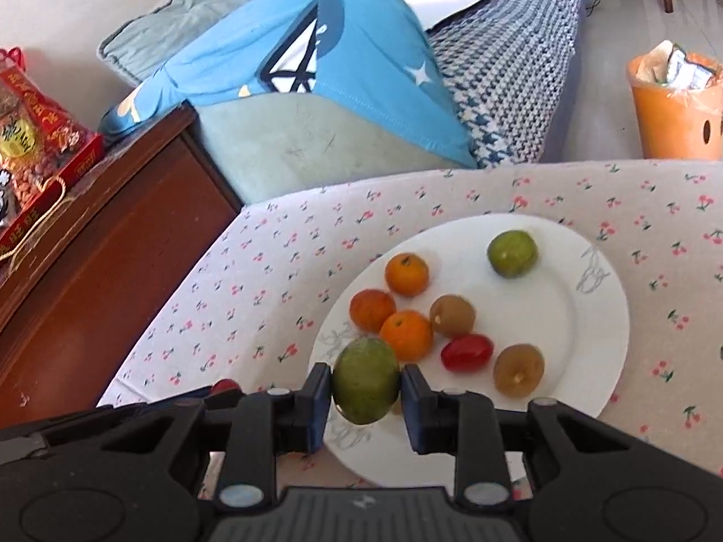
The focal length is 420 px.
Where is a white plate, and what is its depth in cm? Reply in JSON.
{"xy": [569, 309], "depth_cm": 22.2}
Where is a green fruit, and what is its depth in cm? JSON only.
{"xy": [367, 370], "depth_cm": 13.2}
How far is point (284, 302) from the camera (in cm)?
36.5
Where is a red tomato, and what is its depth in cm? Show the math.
Pixel: (466, 352)
Edges: (467, 334), (467, 372)
Apparent size = 372 − 334 = 38 px
Actual size ≈ 2.2 cm
Depth = focal length × actual size / apparent size = 420 × 2.2 / 38 = 24.3 cm
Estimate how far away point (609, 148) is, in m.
0.800
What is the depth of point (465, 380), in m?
0.229
